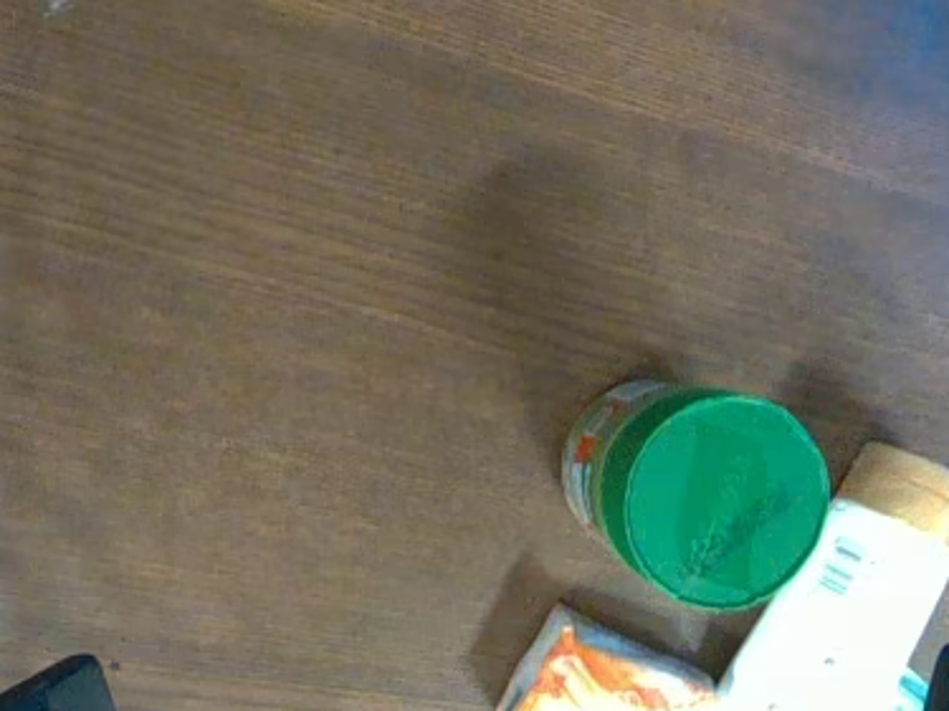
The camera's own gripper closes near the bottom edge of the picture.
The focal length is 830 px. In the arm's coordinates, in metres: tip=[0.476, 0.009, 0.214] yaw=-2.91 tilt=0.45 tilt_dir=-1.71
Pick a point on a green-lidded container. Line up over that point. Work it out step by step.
Green-lidded container: pixel (694, 469)
Where the gripper would land: (422, 472)
Gap right in the image ~ 0.075 m
Gap up in the image ~ 0.009 m
Image right, in the arm's axes = (cos(yaw), sin(yaw)) = (cos(-2.91), sin(-2.91)) = (-0.973, -0.230)
Image up, in the arm's axes = (-sin(yaw), cos(yaw)) = (0.230, -0.973)
Move = gap right * image right + gap up * image up = 0.075 * (-0.973, -0.230) + 0.009 * (0.230, -0.973) = (-0.071, -0.026) m
Goal = tip + move = (0.476, 0.009) + (-0.071, -0.026) = (0.405, -0.017) m
Distance to move = sqrt((-0.071)**2 + (-0.026)**2) = 0.076 m
Lined up before moving (within 0.02 m)? 0.076 >= 0.02, so no
